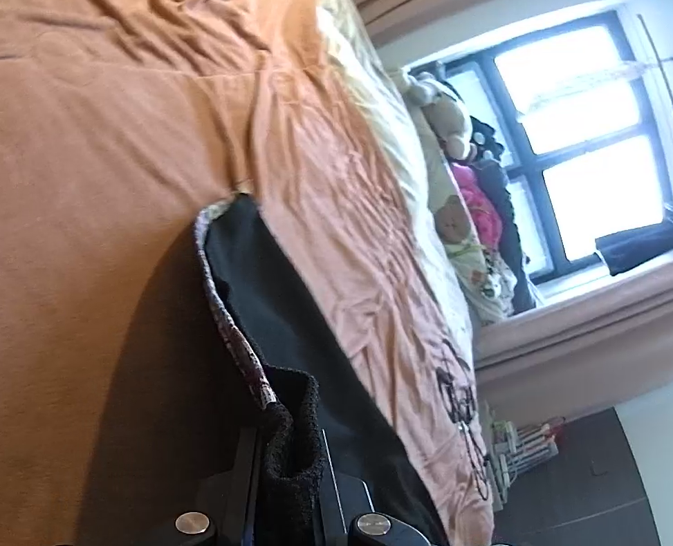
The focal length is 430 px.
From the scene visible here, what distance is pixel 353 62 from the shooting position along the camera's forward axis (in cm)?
102.2

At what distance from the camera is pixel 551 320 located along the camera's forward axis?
1721 millimetres

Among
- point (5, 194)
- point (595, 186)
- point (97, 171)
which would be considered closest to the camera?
point (5, 194)

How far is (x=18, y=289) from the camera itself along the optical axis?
5.74 inches

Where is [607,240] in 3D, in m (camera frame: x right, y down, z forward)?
(1.600, -0.238, 2.135)

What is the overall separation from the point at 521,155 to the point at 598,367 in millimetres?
1333

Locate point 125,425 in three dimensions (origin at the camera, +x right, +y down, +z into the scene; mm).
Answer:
(-98, 71, 173)

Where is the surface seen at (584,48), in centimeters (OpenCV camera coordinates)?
(153.6, -139.2, 200.1)

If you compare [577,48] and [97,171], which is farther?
[577,48]

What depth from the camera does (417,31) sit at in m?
1.392

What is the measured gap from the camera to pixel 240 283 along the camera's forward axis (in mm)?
300

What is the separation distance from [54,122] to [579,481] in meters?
2.272

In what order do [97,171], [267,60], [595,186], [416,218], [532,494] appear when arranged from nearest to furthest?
1. [97,171]
2. [267,60]
3. [416,218]
4. [532,494]
5. [595,186]

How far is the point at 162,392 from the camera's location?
20.4cm

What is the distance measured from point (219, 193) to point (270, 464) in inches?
11.38

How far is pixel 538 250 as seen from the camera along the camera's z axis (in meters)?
2.639

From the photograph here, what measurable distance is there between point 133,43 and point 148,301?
0.804 ft

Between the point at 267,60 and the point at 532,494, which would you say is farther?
the point at 532,494

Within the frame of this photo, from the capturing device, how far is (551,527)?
4.992 ft

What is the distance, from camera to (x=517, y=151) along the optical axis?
7.900 ft

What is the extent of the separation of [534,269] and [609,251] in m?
0.672

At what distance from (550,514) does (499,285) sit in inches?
43.94
